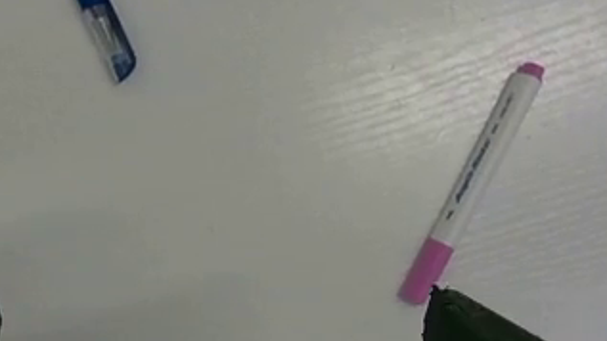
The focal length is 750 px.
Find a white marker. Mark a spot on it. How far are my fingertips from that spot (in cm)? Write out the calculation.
Where the fingertips would meet: at (203, 305), depth: about 14.9 cm
White marker: at (521, 90), depth: about 34.2 cm
Forward = object depth - fingertip depth = 34.2 - 14.9 = 19.3 cm
Right of the fingertips: about 13.7 cm
Down from the fingertips: about -7.4 cm
Distance = sqrt(forward^2 + right^2 + down^2) = sqrt(19.3^2 + 13.7^2 + (-7.4)^2) = 24.8 cm
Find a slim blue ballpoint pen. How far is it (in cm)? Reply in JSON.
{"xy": [117, 52], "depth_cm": 34.4}
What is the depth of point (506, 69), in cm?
34.8
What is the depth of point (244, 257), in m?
0.354
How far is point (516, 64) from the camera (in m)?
0.348
